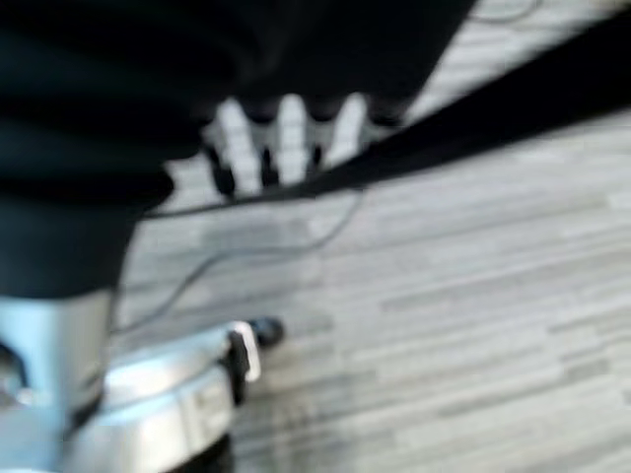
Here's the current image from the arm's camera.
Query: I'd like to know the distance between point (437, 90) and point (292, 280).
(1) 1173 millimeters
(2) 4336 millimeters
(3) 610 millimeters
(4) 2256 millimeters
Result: (3)
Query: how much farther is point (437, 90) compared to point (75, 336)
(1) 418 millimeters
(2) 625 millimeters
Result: (2)
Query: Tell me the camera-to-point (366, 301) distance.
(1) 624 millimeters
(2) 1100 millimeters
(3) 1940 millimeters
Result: (1)
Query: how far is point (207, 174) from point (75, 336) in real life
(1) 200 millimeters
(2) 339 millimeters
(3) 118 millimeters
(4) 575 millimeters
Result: (4)
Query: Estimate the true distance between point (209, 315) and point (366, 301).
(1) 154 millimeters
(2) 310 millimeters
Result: (2)
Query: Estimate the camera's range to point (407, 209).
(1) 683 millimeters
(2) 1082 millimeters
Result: (1)
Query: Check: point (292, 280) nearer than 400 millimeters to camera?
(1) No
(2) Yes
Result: (1)
